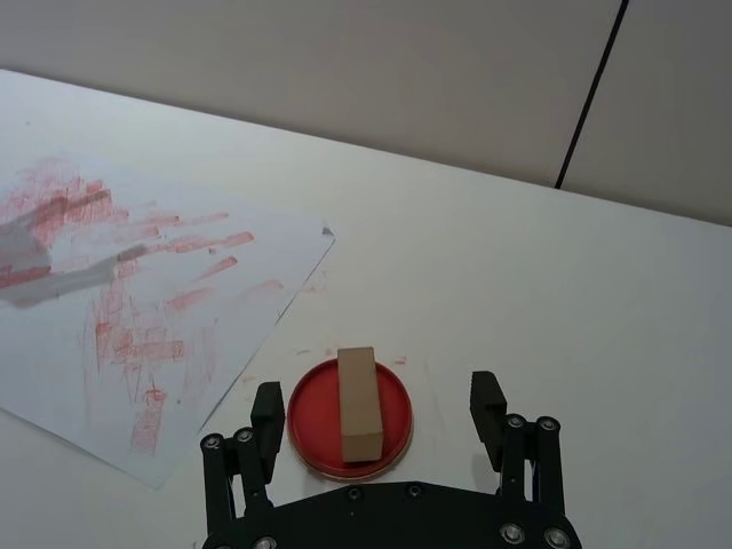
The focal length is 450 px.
Prompt: Depth to the spot at pixel <144, 269>, please. Roughly is fine. Reply in plain English.
Response: Maybe 32 centimetres.

Prompt: If you measured from the camera, would the spot at pixel <284, 86> or the glossy red dish near <312, 424> be closer? Reply in plain English.
Response: The glossy red dish near <312, 424> is nearer.

Prompt: Is distance camera to the stamp near <360, 402> smaller than 40 centimetres?
Response: yes

Prompt: What's the distance to the spot at pixel <160, 189> from the camera position? Roughly is fine. Reply in plain English.
Response: 38 centimetres, roughly.

Prompt: From the camera, how far is the spot at pixel <627, 110>? Roughly is fine. Reply in plain English.
Response: The spot at pixel <627, 110> sits about 36 centimetres away.

Prompt: Need depth of the spot at pixel <245, 196> from the camera. Roughly is fine. Reply in plain English.
Response: Maybe 38 centimetres.

